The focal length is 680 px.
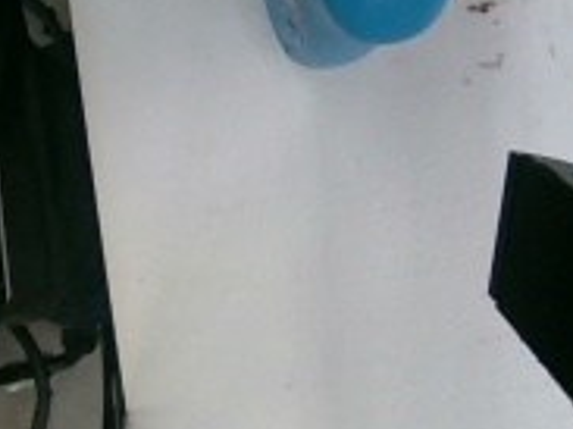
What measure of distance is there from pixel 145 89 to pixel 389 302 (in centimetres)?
19.3

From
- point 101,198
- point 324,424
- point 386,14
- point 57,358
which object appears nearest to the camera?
point 386,14

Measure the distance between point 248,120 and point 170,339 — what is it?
14.1 cm

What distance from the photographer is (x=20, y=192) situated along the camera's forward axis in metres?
0.42

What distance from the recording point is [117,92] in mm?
391

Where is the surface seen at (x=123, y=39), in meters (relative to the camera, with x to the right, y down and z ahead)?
(-0.096, -0.104, 0.387)

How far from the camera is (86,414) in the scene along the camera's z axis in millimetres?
1161

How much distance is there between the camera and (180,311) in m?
0.41

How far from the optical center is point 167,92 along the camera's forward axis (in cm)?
39.5

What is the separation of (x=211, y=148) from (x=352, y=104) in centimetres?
8.7

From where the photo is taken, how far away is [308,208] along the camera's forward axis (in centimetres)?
41.3

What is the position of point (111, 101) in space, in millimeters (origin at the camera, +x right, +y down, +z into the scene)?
(-104, -67, 391)

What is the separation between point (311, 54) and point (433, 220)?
5.66 inches

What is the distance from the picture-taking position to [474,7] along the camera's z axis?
0.41 m

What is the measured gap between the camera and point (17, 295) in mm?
441

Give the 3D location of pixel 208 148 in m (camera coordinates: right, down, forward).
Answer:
(-0.047, -0.039, 0.402)

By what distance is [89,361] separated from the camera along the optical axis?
1146 mm

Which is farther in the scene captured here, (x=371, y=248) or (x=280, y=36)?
(x=371, y=248)

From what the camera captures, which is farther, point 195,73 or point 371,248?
point 371,248

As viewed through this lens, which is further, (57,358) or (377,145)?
(57,358)

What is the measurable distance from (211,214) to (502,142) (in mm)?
175

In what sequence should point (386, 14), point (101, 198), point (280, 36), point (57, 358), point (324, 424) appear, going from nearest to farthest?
1. point (386, 14)
2. point (280, 36)
3. point (101, 198)
4. point (324, 424)
5. point (57, 358)

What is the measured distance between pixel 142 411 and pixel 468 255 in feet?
0.71
